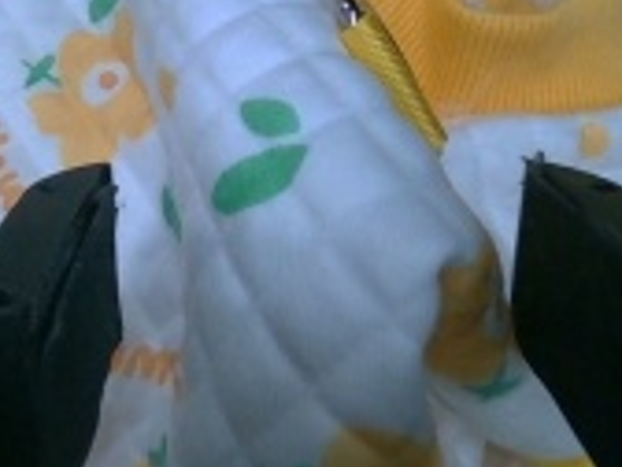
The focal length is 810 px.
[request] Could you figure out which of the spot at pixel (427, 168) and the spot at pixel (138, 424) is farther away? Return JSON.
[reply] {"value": "spot at pixel (138, 424)"}
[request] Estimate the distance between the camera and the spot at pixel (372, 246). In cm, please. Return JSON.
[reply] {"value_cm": 7.2}
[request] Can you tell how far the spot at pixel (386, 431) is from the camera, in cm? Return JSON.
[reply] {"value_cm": 7.1}
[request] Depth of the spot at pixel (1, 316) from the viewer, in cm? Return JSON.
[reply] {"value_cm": 6.7}
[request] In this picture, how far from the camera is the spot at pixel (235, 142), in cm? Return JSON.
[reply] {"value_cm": 7.8}
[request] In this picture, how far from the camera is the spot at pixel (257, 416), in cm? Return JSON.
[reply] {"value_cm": 7.3}
